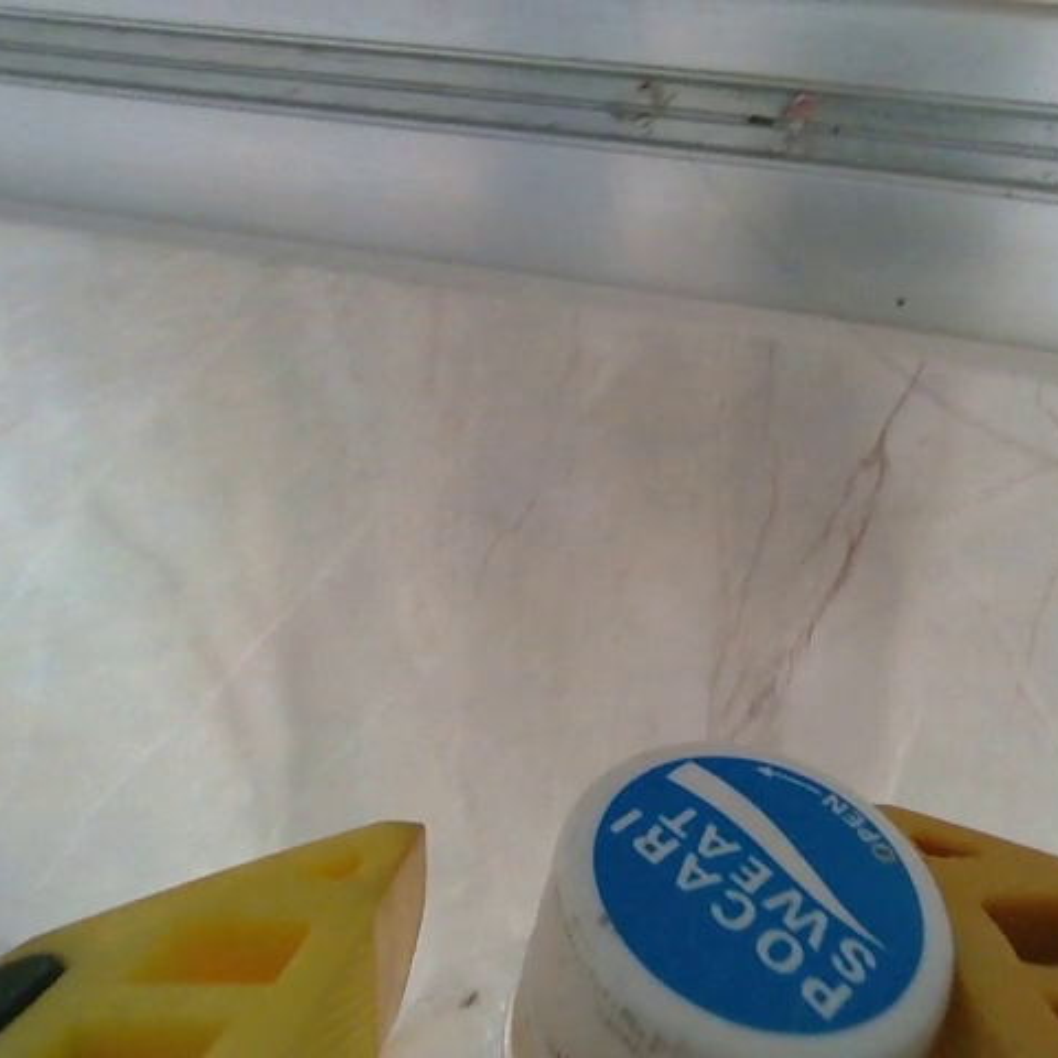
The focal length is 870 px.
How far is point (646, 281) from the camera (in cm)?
10.7
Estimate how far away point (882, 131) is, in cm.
10.1
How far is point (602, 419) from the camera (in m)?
0.111
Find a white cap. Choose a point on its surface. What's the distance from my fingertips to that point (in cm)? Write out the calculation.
Where the fingertips would meet: at (631, 858), depth ≈ 9.3 cm
White cap: at (739, 909), depth ≈ 6.0 cm
Ahead = object depth − fingertip depth = 6.0 − 9.3 = -3.3 cm
Right of the fingertips ≈ 0.7 cm
Down from the fingertips ≈ -0.9 cm
Total distance = √(ahead² + right² + down²) = √((-3.3)² + 0.7² + (-0.9)²) = 3.5 cm
